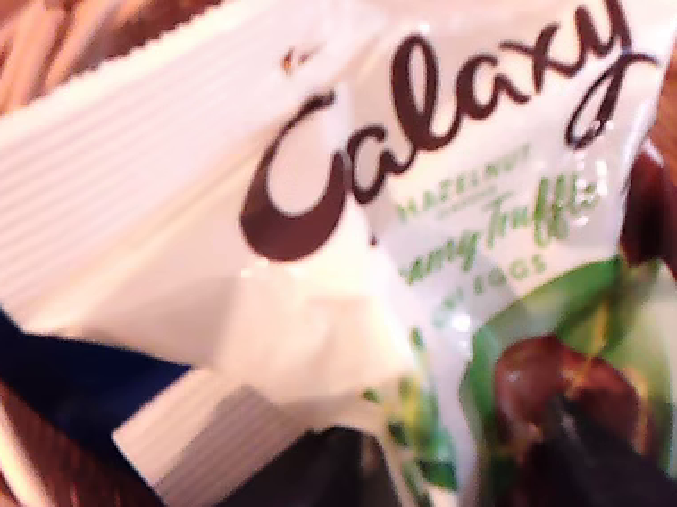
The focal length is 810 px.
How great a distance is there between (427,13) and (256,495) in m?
0.065

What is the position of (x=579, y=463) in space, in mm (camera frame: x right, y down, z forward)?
(32, 28, 105)

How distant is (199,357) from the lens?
0.343 feet

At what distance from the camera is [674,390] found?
0.122 m

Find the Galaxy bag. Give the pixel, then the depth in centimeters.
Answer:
[431, 168], 10.9 centimeters

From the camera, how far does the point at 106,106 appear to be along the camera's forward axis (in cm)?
8.9

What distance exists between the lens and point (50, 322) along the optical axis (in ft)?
0.308

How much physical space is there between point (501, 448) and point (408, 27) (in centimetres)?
6.2

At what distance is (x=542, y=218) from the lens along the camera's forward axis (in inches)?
4.71

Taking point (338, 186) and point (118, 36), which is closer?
point (338, 186)

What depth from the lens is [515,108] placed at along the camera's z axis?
11.2 centimetres

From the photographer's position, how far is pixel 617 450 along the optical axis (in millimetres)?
106

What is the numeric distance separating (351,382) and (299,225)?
0.070 ft

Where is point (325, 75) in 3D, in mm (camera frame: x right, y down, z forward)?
(-1, -22, 100)

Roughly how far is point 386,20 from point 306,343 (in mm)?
42

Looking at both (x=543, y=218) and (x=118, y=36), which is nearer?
(x=543, y=218)

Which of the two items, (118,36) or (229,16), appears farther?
(118,36)

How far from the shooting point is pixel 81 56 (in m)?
0.168
